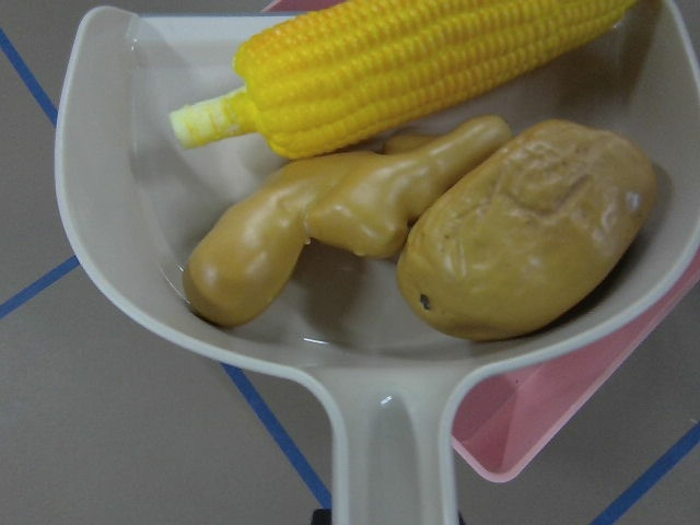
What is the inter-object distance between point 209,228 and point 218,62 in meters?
0.071

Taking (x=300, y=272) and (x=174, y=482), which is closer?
(x=300, y=272)

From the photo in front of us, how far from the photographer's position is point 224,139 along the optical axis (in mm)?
202

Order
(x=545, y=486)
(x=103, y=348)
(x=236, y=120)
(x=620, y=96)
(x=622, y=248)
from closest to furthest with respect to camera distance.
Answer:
(x=622, y=248)
(x=236, y=120)
(x=620, y=96)
(x=545, y=486)
(x=103, y=348)

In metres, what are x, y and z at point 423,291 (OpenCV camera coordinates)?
(0.023, 0.008, 0.159)

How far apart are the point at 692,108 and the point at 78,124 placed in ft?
0.691

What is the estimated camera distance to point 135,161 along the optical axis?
202 millimetres

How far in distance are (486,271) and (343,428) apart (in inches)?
2.42

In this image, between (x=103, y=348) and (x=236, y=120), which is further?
(x=103, y=348)

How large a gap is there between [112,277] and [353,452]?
8.6cm

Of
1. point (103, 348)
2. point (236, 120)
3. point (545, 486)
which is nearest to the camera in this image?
point (236, 120)

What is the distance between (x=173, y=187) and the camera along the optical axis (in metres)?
0.199

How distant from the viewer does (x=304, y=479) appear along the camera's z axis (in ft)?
1.229

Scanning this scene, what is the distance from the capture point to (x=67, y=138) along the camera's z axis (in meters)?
0.167

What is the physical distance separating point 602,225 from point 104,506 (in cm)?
39.4

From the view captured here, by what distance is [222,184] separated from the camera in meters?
0.200

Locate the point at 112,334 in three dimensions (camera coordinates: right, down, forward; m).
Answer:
(-0.190, 0.055, 0.406)

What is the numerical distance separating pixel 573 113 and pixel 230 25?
0.144 meters

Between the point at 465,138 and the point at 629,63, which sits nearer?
the point at 465,138

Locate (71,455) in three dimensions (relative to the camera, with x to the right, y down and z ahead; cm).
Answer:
(-21.3, 14.5, 38.7)

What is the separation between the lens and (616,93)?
199 mm

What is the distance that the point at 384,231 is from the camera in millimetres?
165

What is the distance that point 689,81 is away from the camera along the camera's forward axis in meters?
0.176
